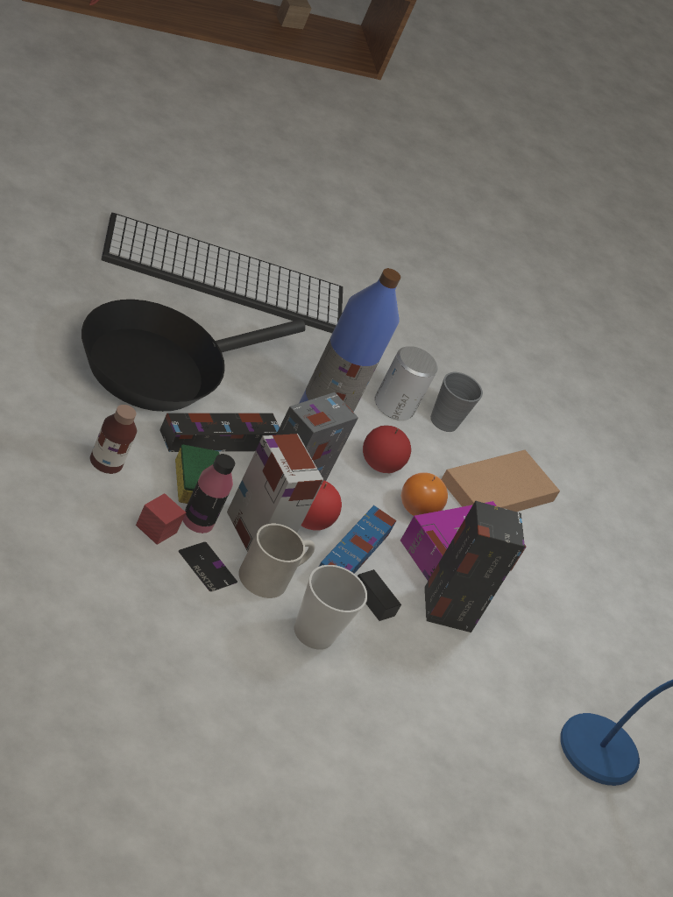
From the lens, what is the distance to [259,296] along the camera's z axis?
330.9 centimetres

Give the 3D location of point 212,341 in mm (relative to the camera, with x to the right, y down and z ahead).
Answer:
(-204, -176, 3130)

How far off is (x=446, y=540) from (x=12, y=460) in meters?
0.68

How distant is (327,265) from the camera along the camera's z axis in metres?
3.48

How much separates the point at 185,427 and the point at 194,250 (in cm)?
49.2

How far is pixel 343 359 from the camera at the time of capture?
303.6cm

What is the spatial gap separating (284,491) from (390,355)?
25.64 inches

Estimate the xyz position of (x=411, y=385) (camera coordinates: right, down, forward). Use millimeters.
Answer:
(125, -104, 3175)

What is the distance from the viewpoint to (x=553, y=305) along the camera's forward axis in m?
3.66

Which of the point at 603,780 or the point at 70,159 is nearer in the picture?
the point at 603,780

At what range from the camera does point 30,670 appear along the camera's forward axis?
100.63 inches

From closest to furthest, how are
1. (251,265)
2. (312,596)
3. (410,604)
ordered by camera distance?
(312,596), (410,604), (251,265)

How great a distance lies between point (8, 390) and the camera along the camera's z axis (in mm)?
2933

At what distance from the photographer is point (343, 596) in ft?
9.14

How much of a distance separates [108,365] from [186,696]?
0.66 m

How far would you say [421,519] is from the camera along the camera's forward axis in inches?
117.12

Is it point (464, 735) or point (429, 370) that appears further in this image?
point (429, 370)
